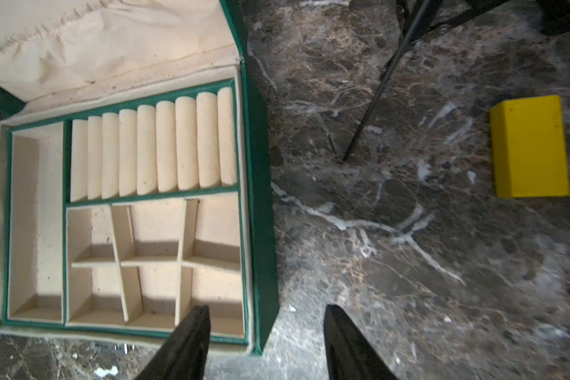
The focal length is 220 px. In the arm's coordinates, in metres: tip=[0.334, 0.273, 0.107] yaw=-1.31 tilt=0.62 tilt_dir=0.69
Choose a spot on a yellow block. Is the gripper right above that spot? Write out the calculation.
Yellow block: at (526, 121)
Spot straight below the gripper: (296, 263)
Error right in the picture ≈ 0.149 m
Error up in the picture ≈ 0.096 m
Picture right, in the arm's axes = (cos(yaw), sin(yaw)) = (cos(-1.31), sin(-1.31)) = (0.258, -0.966)
Picture up, in the arm's axes = (-sin(yaw), cos(yaw)) = (0.966, 0.258)
Move = error right * picture right + error up * picture up = 0.149 * (0.258, -0.966) + 0.096 * (0.966, 0.258) = (0.131, -0.119) m
Target = tip + move = (0.334, 0.273) + (0.131, -0.119) = (0.465, 0.154) m
Distance to move = sqrt(0.131^2 + (-0.119)^2) = 0.177 m
Lined up (within 0.02 m)? 0.177 >= 0.02, so no
